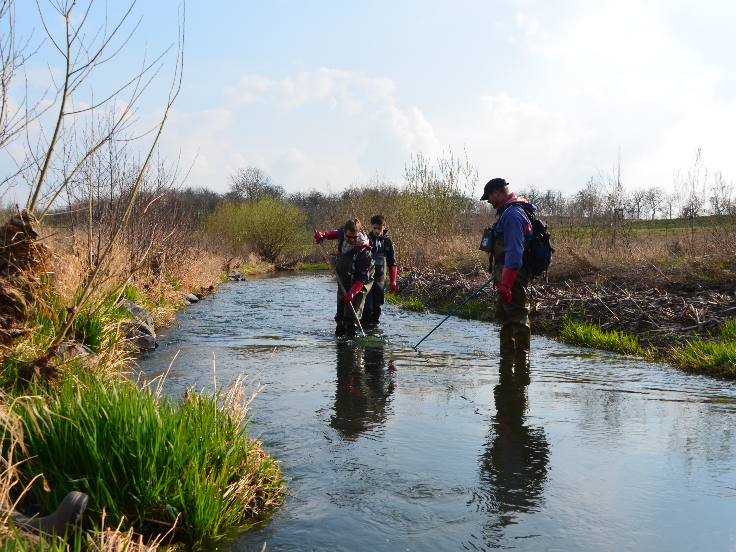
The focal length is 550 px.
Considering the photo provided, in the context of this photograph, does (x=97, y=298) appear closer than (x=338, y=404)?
No

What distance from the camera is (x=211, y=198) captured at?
56874mm

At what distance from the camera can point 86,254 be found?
7.59m

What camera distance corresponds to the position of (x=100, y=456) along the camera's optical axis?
2689 mm

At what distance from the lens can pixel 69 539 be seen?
2.41 metres

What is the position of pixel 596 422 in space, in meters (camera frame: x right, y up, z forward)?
(1.99, -1.28, 4.88)

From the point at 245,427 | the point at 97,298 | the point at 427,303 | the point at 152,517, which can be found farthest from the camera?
the point at 427,303

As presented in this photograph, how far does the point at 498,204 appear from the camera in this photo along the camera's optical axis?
278 inches

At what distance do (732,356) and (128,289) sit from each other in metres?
9.38

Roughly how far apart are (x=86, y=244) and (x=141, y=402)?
5536 mm

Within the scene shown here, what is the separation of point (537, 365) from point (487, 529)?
4718mm

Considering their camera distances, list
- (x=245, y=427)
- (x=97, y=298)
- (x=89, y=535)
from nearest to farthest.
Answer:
1. (x=89, y=535)
2. (x=245, y=427)
3. (x=97, y=298)

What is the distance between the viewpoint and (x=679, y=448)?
4.18 metres

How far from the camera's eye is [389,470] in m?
3.67

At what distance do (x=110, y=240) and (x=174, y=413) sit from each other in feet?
7.54

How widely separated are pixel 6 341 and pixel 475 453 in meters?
3.67

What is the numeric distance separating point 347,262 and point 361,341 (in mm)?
1316

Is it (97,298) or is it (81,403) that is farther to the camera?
(97,298)

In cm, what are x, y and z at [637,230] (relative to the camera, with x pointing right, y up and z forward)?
(768, 129, 1598)

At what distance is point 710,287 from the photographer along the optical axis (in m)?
9.85

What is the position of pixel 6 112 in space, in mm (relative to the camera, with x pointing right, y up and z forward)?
(-3008, 1357, 4504)

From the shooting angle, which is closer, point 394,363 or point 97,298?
point 97,298

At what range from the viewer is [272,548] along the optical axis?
268cm
